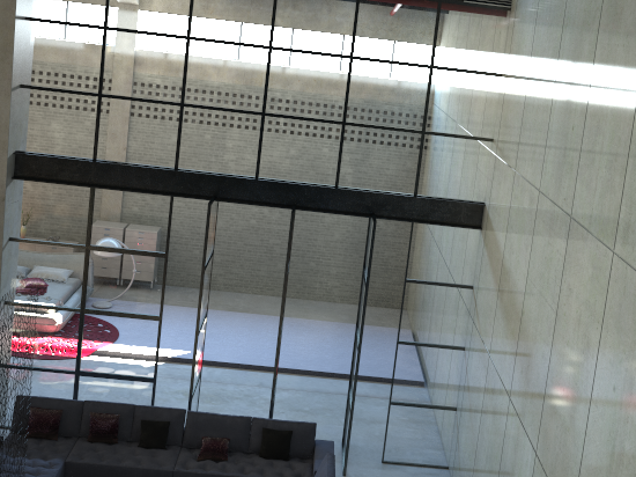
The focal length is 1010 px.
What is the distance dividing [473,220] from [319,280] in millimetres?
8690

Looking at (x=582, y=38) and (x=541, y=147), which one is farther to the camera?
(x=541, y=147)

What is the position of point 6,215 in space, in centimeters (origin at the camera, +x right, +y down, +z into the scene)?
(-408, -31, 1366)

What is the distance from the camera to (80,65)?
13433mm

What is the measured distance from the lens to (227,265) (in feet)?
72.6

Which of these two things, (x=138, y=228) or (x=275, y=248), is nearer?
(x=138, y=228)

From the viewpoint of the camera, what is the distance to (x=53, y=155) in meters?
13.7

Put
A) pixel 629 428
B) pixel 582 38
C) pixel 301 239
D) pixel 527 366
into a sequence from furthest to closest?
1. pixel 301 239
2. pixel 527 366
3. pixel 582 38
4. pixel 629 428

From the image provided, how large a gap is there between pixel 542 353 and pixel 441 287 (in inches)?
172

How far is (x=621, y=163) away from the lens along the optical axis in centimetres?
776

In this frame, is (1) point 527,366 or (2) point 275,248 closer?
(1) point 527,366

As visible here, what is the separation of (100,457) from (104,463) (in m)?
0.18

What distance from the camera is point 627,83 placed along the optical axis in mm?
7789

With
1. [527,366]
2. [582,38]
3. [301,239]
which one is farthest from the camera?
[301,239]

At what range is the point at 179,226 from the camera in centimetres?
2194

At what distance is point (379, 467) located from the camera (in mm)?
14418

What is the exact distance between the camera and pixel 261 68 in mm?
13409

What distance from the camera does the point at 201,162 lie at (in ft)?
44.9

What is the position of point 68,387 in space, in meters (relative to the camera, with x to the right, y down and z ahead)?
(-3.40, 2.02, 14.38)

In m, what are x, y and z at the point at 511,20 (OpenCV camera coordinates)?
(2.55, -2.87, 13.05)

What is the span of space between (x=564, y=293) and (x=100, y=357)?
7427mm

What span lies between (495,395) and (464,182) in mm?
3216

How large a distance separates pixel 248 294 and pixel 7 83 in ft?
32.6
